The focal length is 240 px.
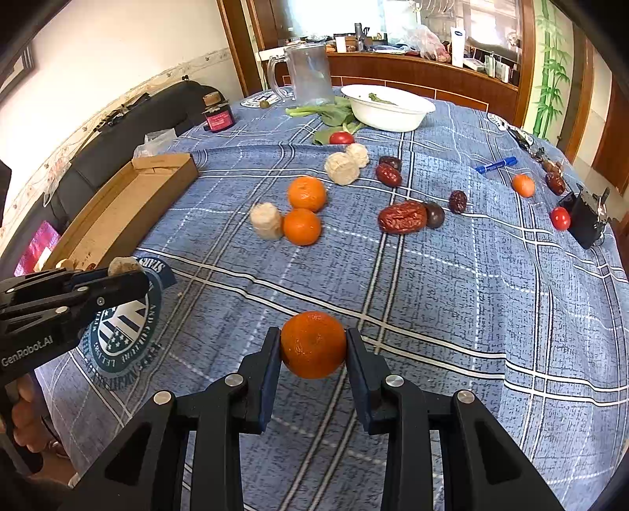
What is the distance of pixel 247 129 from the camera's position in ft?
1.279

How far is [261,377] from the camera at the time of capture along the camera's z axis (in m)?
0.080

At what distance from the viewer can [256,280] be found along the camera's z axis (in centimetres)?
19.2

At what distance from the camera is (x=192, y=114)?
986 mm

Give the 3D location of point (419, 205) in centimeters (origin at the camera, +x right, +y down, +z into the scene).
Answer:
(9.2, -5.6, 18.6)

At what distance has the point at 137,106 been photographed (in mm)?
789

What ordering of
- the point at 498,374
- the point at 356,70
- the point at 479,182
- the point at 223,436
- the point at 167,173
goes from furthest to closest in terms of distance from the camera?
the point at 356,70 > the point at 167,173 > the point at 479,182 > the point at 498,374 > the point at 223,436

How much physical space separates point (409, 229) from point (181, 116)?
1.329 m

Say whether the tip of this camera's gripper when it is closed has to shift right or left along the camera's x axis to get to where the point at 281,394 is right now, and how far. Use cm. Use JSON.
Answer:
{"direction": "left", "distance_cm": 2.0}

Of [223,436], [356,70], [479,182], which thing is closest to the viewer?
[223,436]

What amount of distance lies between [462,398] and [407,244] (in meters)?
0.151

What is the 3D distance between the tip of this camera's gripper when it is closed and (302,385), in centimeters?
3.9

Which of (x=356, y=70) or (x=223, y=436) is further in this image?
(x=356, y=70)

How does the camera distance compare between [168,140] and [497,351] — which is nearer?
[497,351]

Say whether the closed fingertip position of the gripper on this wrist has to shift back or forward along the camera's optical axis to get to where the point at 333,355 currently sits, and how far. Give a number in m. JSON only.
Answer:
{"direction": "back", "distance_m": 0.026}

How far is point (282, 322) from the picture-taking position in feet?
0.556

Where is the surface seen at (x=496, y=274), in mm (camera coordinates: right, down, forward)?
(155, 3, 158)

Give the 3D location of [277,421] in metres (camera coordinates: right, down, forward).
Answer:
(-0.021, 0.095, 0.129)

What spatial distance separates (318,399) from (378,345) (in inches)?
2.06

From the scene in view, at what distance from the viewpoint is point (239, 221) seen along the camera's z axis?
236mm

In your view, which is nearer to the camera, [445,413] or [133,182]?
[445,413]

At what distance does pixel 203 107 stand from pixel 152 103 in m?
0.301

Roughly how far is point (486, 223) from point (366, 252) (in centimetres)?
13.2

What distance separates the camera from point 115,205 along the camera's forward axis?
31.8 centimetres

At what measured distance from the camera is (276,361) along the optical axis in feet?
0.316

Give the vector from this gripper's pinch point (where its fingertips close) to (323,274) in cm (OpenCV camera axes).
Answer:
(0.9, -3.4, 5.8)

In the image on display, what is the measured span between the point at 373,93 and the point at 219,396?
466 mm
